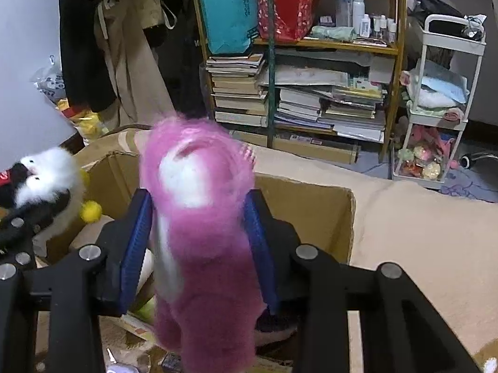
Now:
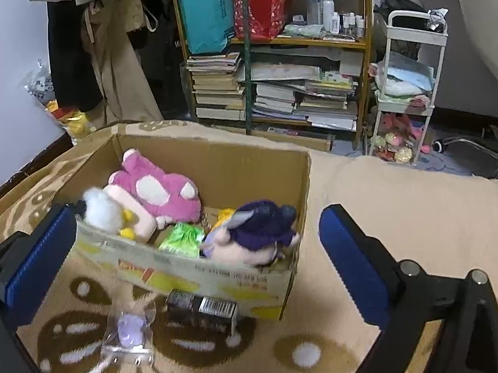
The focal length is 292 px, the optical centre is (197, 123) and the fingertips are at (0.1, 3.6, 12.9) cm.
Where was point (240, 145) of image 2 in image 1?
[273, 178]
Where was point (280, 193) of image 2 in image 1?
[310, 229]
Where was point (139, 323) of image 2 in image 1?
out of view
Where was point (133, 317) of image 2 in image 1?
[124, 369]
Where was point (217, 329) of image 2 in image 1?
out of view
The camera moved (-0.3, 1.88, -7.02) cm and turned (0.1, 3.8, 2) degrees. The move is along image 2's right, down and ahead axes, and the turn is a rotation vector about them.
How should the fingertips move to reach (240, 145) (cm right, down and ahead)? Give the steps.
Same point in image 1: (273, 178)
Lens distortion: small
With the camera's turn undone = (273, 178) rotated by (-0.1, -3.8, -2) degrees = (255, 175)
Parallax in y = 175 - 145 = 30 px
Pixels from centre = 175 - 123 = 52 px
Depth = (focal length × move down - pixels from centre × move ahead) / parallax = (292 × 1.88 - 52 × (-7.02)) / 30 = (548.96 - (-365.04)) / 30 = 914 / 30 = 30.5 cm
Right of the camera = (x - centre x) × depth / focal length = (240 - 197) × 30.5 / 292 = 4.5 cm
Down from the camera = (y - centre y) × depth / focal length = (145 - 123) × 30.5 / 292 = 2.3 cm
From the fingertips = (right, down, depth) - fingertips = (4.5, 2.3, 30.5) - (0.1, 3.6, 12.9) = (4.4, -1.3, 17.6) cm
Is that point where the fingertips would close? no
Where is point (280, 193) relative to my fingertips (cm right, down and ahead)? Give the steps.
Same point in image 1: (310, 229)
Lens distortion: too large to triangulate
Estimated depth ≈ 31.9 cm
Right of the camera ≈ 9.5 cm
Down from the camera ≈ 8.1 cm
From the fingertips = (right, down, depth) - fingertips = (9.5, 8.1, 31.9) - (0.1, 3.6, 12.9) = (9.4, 4.5, 19.0) cm
Is that point where the fingertips would close? no
